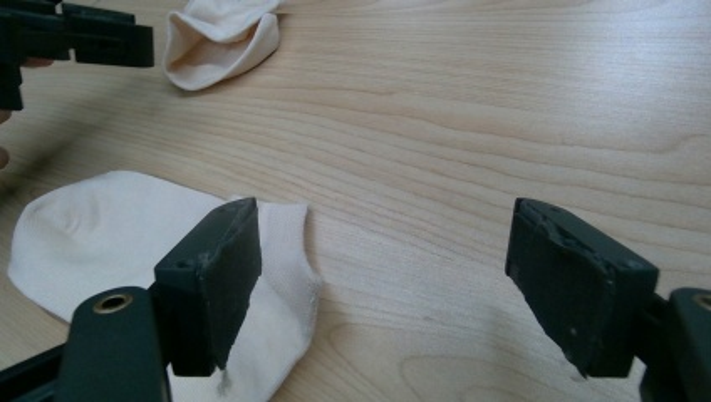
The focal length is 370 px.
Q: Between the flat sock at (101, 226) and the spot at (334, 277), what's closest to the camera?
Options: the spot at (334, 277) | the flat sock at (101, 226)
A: the spot at (334, 277)
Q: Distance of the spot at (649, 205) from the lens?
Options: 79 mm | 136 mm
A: 136 mm
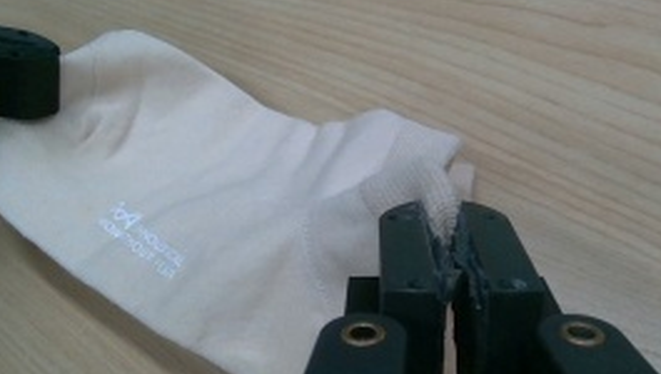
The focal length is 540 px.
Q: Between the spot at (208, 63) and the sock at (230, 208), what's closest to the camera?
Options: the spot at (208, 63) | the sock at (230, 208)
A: the sock at (230, 208)
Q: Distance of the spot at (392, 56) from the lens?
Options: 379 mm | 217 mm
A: 217 mm
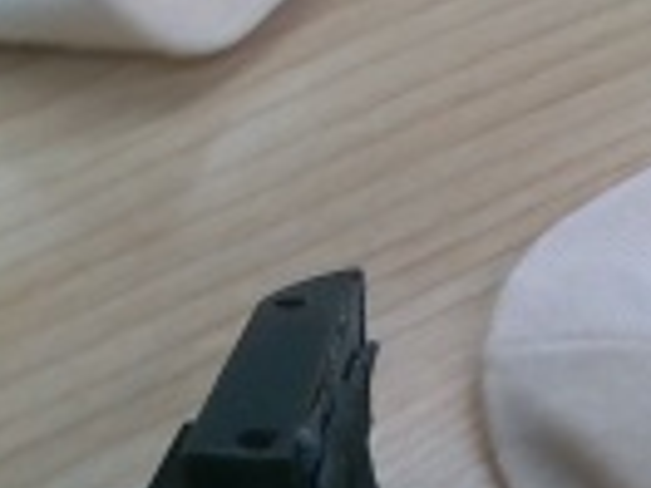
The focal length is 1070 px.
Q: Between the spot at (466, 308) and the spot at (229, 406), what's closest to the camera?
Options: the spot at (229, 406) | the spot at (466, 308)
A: the spot at (229, 406)
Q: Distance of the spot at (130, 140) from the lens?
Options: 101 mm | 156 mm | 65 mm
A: 156 mm
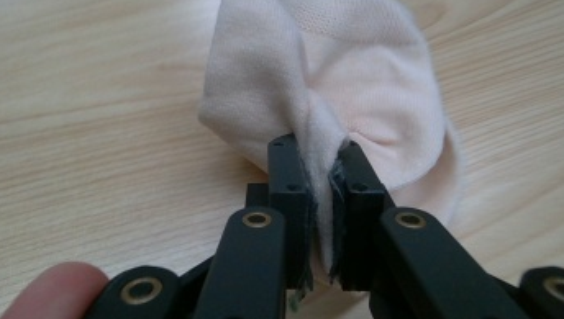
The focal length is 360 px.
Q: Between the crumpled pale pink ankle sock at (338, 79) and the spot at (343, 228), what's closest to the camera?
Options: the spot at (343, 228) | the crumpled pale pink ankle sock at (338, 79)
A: the spot at (343, 228)
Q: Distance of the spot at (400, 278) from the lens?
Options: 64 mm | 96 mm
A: 64 mm
